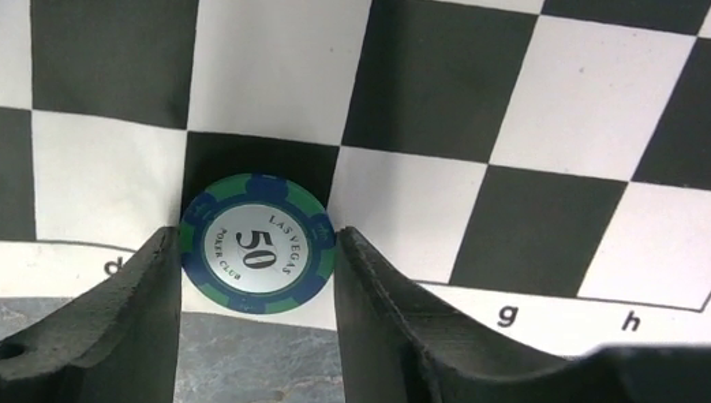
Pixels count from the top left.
Of pixel (199, 329) and pixel (62, 90), which is a longer way from the camera?

pixel (199, 329)

What's the distance to pixel (239, 351) from the camera position? Give it in cm.

17

What is the depth value of pixel (358, 220)? Give it in cm.

15

Depth of pixel (523, 392) from the viewer? Give it in cm.

5

Tell me the distance between the camera and pixel (423, 276). Give it in cm.

17

Give the depth of pixel (209, 372) relative to the camera. Give it in cm.

18

How far is pixel (358, 220) to pixel (523, 392)? Give it in cm.

11

